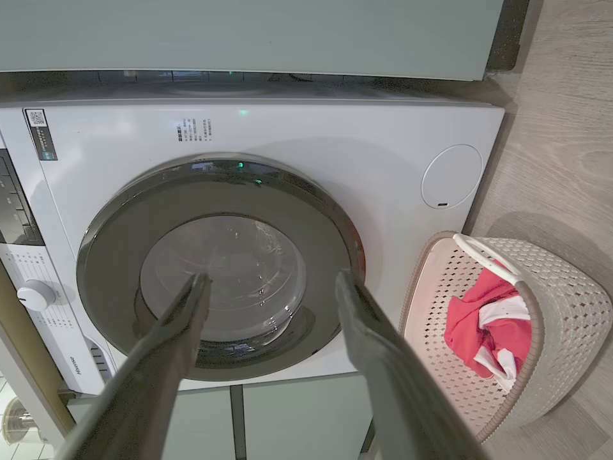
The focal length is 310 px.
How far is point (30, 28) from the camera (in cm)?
35.5
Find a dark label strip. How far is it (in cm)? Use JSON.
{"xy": [39, 133], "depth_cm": 41.1}
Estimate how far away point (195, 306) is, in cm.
9.2
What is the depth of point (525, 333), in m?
0.400
